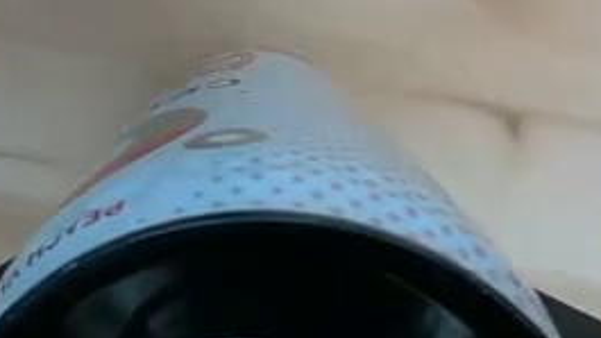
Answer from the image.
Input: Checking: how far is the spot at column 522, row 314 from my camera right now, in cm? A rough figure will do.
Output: 7 centimeters
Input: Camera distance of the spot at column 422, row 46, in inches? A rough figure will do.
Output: 8 inches
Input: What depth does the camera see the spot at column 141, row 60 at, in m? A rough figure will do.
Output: 0.20 meters
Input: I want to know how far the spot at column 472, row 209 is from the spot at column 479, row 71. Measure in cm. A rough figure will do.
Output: 4 centimeters
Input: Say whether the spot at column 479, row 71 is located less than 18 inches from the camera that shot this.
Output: Yep
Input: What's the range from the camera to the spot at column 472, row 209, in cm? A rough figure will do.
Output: 22 centimeters
